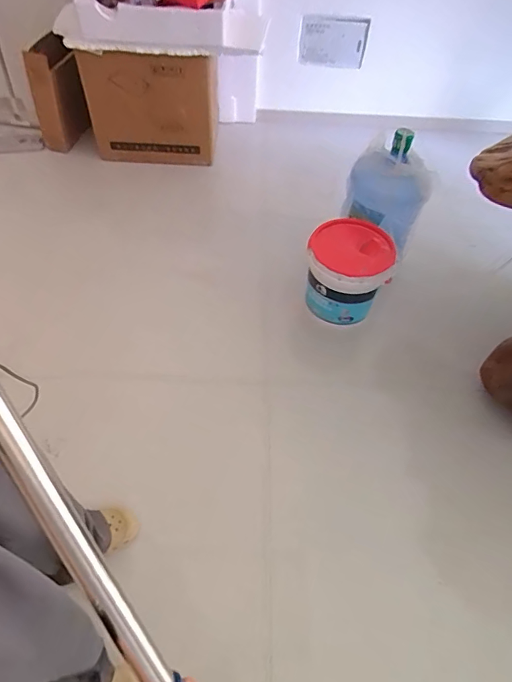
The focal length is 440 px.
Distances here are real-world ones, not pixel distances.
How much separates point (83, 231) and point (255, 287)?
36.38 inches

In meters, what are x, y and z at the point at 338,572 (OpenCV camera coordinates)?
(0.213, 0.593, 1.128)

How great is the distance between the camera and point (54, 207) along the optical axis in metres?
2.205

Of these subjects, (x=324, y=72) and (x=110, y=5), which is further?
(x=324, y=72)

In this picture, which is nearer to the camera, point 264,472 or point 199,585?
point 199,585

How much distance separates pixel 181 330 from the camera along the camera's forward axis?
2262 mm

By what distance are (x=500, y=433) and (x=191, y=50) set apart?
163.9cm

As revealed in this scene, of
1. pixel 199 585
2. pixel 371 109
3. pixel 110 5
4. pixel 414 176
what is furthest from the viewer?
pixel 371 109

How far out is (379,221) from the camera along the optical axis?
145.6cm

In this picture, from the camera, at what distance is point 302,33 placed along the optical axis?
202.6 cm

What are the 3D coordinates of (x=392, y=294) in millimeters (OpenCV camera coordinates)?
(484, -166, 1564)

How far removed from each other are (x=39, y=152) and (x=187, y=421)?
159.0 cm

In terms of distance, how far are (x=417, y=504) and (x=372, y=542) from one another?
6.84 inches

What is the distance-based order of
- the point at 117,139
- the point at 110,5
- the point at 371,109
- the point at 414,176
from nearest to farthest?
the point at 414,176
the point at 110,5
the point at 117,139
the point at 371,109

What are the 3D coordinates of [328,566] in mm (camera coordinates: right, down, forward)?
(187, 585, 1141)

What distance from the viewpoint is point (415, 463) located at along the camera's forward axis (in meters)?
1.314

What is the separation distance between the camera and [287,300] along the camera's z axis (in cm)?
213.0

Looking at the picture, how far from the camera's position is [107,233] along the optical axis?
2.256 metres

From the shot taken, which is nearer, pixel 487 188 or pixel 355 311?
pixel 487 188

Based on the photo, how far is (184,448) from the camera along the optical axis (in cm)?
133.0

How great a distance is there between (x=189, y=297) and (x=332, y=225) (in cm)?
106.1

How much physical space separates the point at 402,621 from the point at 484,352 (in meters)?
0.792

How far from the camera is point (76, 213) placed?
7.321 ft
